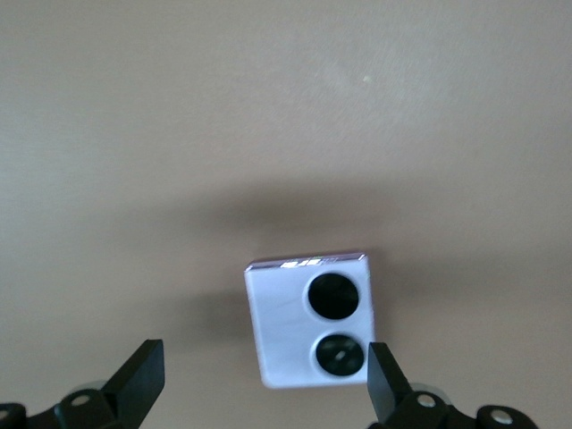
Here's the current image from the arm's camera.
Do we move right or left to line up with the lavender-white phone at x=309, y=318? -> right
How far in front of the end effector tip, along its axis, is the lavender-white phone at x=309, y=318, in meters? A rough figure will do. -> approx. 0.05 meters
